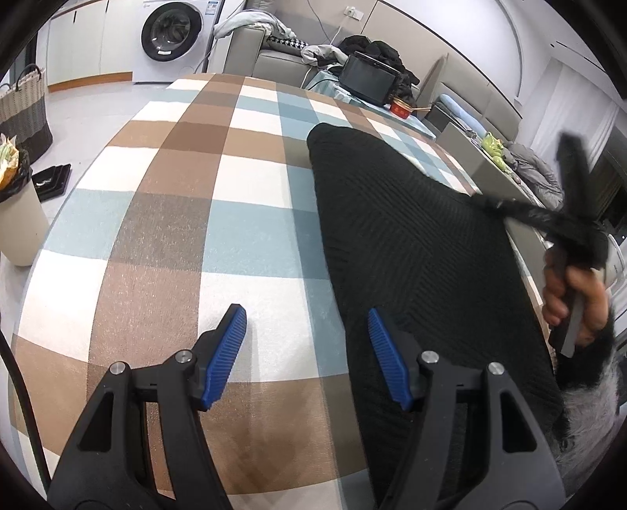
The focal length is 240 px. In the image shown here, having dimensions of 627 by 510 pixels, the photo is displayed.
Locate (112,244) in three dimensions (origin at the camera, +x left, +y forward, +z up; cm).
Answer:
(14.5, 13.7, 0.4)

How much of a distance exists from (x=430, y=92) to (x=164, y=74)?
3002 millimetres

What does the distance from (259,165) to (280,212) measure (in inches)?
2.81

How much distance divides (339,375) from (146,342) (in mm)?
125

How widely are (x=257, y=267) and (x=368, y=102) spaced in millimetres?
1295

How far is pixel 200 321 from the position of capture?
13.5 centimetres

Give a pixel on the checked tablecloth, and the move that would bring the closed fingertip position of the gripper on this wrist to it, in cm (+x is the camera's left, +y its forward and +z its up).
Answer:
(188, 219), offset (9.4, 4.4, 5.9)

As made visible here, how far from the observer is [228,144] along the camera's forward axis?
25.2cm

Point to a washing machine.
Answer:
(172, 35)

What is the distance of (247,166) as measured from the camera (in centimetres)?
23.8

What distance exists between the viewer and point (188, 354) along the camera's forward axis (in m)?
0.075

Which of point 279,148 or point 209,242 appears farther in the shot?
point 279,148

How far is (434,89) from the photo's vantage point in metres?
2.193

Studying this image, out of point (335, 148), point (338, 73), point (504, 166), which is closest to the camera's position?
point (335, 148)

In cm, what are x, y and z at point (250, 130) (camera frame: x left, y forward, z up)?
(7.5, 28.8, 15.8)

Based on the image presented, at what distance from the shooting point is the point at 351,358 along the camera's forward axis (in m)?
0.144

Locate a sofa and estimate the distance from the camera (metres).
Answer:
[274, 59], 1.381 metres

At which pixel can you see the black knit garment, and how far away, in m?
(412, 251), 0.206 m

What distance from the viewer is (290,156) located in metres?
0.278

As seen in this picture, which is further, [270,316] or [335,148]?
[335,148]

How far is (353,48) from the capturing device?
1630mm
